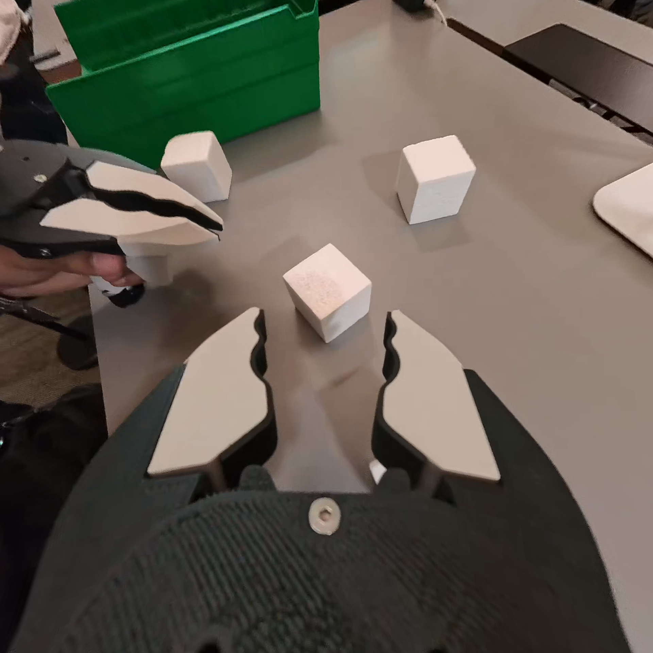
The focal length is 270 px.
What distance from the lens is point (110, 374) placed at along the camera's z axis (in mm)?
244

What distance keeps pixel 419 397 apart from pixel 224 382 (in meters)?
0.06

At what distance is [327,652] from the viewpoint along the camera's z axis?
1.45 inches

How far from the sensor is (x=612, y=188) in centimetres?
26.0

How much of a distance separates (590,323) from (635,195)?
0.483 ft

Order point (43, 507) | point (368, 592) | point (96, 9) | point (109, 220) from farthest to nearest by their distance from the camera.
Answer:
point (96, 9) > point (43, 507) > point (109, 220) > point (368, 592)

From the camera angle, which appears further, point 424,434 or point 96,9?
point 96,9

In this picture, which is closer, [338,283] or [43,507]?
[338,283]

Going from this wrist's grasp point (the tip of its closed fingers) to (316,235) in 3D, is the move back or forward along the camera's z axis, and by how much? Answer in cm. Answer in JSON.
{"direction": "forward", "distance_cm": 13.6}

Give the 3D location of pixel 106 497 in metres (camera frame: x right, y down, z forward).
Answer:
(-0.045, 0.035, 0.056)

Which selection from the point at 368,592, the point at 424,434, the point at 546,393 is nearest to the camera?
the point at 368,592

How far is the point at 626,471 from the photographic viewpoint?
17.6 centimetres

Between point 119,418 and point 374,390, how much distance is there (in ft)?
0.69

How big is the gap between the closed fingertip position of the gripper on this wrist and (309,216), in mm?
185

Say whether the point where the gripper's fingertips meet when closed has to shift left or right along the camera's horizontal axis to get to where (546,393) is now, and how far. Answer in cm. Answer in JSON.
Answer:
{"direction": "right", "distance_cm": 16.1}

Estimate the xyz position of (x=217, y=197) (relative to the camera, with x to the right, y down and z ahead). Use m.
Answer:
(-0.125, -0.147, 0.312)

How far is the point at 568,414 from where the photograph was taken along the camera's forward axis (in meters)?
0.19

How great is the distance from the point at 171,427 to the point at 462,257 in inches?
10.30

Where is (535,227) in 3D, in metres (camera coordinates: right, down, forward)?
(0.196, -0.093, 0.257)

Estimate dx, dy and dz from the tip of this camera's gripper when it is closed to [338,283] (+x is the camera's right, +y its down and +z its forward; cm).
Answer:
(0.9, -2.4, 5.3)

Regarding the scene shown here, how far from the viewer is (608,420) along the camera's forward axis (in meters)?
0.19

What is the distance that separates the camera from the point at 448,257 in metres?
0.26

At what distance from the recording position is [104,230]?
0.16 m

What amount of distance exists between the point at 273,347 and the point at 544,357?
215 millimetres

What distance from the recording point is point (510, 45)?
1.229ft

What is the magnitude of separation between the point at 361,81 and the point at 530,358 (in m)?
0.42
